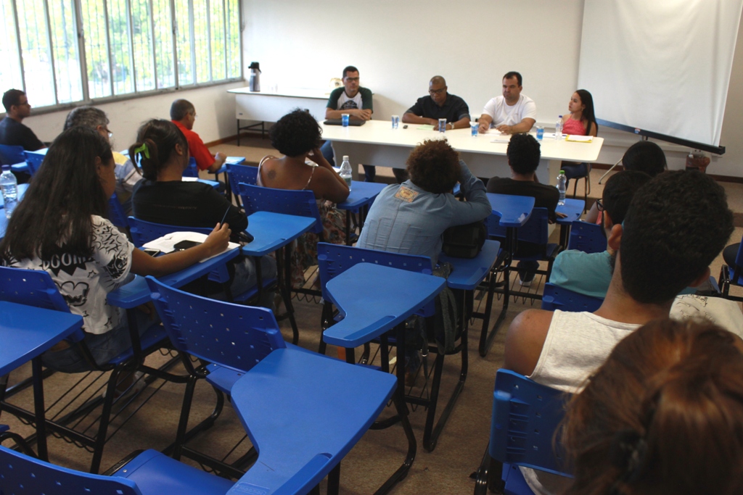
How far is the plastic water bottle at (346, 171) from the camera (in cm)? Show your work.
Edges: (348, 157), (348, 189)
True size: about 21.7 cm
Apparent size = 189 - 157 = 32 px
Focal length: about 590 px
Distance from the camera = focal length * true size / apparent size = 590 * 21.7 / 32 = 400.1 cm
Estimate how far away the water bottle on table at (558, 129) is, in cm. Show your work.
Edges: (560, 115), (558, 140)
True size: about 21.9 cm
Apparent size = sqrt((560 - 558)^2 + (140 - 115)^2) = 25 px
Distance from the camera = focal length * true size / apparent size = 590 * 21.9 / 25 = 516.8 cm
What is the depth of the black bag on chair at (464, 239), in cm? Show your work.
Edges: (442, 238), (486, 238)
True size: about 18.1 cm
Apparent size = 486 - 442 = 44 px
Distance from the camera = focal length * true size / apparent size = 590 * 18.1 / 44 = 242.7 cm
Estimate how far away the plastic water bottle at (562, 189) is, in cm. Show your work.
Edges: (562, 169), (560, 205)
True size: about 24.8 cm
Apparent size = sqrt((562 - 560)^2 + (205 - 169)^2) = 36 px
Distance from the camera = focal length * true size / apparent size = 590 * 24.8 / 36 = 406.4 cm
